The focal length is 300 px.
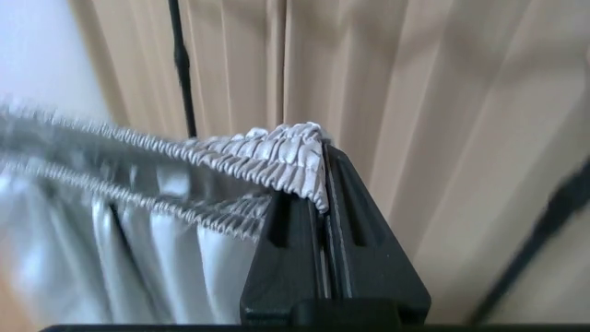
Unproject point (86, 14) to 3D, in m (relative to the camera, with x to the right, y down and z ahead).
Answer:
(-0.691, -0.511, 1.007)

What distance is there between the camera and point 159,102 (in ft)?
3.646

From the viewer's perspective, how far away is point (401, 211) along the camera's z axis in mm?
822

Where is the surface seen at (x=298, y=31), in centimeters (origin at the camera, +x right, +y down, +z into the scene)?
(1.7, -31.0, 69.4)

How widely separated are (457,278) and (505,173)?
0.367m

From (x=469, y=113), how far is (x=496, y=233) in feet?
1.048

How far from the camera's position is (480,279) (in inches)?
32.26

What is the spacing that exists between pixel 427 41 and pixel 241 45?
446 mm

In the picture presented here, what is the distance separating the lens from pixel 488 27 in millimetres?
502

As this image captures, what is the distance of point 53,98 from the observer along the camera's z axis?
4.828 feet

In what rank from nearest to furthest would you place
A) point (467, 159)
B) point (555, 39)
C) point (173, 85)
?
point (555, 39) < point (467, 159) < point (173, 85)

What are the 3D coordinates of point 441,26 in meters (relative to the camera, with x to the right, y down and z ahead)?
(0.288, -0.267, 0.571)

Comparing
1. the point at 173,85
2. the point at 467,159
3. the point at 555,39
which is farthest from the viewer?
the point at 173,85

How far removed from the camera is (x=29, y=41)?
1293 mm

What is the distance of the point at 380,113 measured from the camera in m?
0.729

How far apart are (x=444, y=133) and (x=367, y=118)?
0.176 metres

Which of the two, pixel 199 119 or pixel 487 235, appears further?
pixel 199 119

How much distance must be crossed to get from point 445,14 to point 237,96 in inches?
21.63

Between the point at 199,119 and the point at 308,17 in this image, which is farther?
the point at 199,119

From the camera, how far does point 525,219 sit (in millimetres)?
665

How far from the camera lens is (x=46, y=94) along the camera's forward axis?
1461 millimetres

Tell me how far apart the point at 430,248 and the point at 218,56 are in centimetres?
79.7
